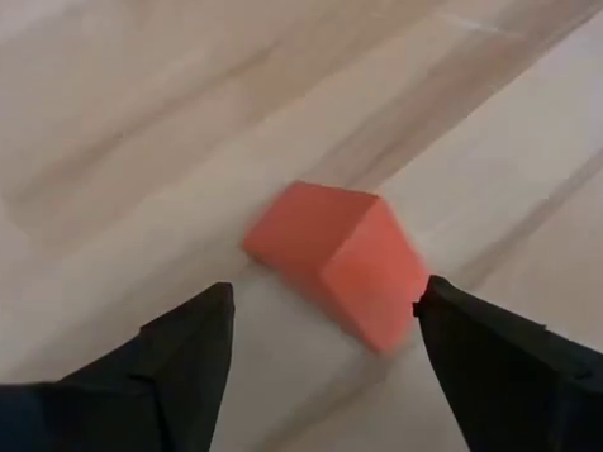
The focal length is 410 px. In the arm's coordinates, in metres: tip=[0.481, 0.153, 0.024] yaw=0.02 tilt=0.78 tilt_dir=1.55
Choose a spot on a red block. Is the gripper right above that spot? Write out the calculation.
Red block: at (342, 261)
Where the gripper would land: (328, 296)
Offset right in the picture ~ 0.003 m
Offset up in the picture ~ 0.007 m
Picture right, in the arm's axes = (cos(yaw), sin(yaw)) = (cos(0.02), sin(0.02)) = (1.000, 0.020)
Picture up, in the arm's axes = (-sin(yaw), cos(yaw)) = (-0.020, 1.000)
Move = offset right * picture right + offset up * picture up = 0.003 * (1.000, 0.020) + 0.007 * (-0.020, 1.000) = (0.003, 0.007) m
Target = tip + move = (0.481, 0.153) + (0.003, 0.007) = (0.484, 0.160) m
Distance to move = sqrt(0.003**2 + 0.007**2) = 0.008 m
Lined up (within 0.02 m)? 0.008 < 0.02, so yes
